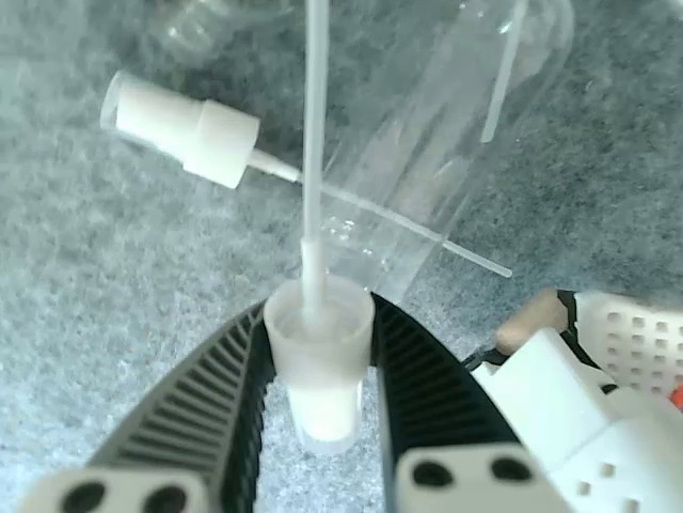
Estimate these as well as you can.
- 3D dist the spot at <531, 115> to the spot at <192, 296>: 14.0 cm
- the spot at <552, 78> distance to camera: 16.0 cm
- the spot at <647, 56> distance to camera: 16.0 cm
- viewer distance to the spot at <570, 75>: 16.0 cm
- distance camera to the spot at <531, 115>: 16.5 cm
- the spot at <192, 296> z-depth: 18.7 cm
